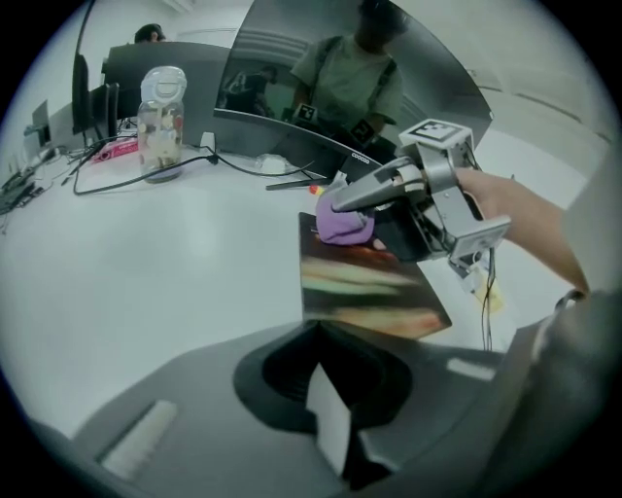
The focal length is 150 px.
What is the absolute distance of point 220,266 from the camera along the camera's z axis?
12.2 centimetres

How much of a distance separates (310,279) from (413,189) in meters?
0.140

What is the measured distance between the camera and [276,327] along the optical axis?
0.104 metres

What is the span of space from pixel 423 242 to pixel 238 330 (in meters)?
0.202

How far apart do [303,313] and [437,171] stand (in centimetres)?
17.0

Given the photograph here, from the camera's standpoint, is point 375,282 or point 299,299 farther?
point 375,282

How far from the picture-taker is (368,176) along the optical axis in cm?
14.7

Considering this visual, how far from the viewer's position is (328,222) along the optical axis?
180 mm

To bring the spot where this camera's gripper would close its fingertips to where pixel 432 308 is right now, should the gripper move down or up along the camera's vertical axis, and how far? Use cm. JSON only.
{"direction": "down", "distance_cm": 3.8}

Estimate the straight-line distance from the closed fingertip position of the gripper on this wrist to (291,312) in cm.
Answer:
2.8

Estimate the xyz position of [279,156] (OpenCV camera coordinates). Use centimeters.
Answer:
(-8.3, -22.2, 31.2)

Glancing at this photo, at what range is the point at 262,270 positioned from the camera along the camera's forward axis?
0.444ft

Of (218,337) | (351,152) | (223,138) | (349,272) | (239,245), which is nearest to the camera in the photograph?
(218,337)

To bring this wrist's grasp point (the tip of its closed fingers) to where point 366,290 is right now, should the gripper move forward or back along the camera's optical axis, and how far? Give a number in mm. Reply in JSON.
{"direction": "forward", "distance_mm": 51}

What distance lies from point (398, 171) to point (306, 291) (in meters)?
0.157

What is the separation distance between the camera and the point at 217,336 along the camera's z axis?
84mm

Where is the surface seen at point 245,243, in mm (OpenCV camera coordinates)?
(-75, -6, 152)

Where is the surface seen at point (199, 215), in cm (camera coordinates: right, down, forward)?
(-14.4, -4.2, 15.5)

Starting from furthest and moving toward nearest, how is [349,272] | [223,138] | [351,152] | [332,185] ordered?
[223,138] > [351,152] > [332,185] > [349,272]

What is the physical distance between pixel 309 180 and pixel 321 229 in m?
0.181

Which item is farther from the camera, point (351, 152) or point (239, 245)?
point (351, 152)

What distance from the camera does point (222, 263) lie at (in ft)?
0.411

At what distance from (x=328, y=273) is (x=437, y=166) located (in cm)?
15.0

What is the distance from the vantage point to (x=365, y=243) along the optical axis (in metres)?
0.236

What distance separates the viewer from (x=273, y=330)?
10.1cm

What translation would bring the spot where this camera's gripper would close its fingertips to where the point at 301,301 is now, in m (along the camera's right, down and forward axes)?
(-0.019, -0.006, 0.017)

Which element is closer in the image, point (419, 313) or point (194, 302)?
point (194, 302)
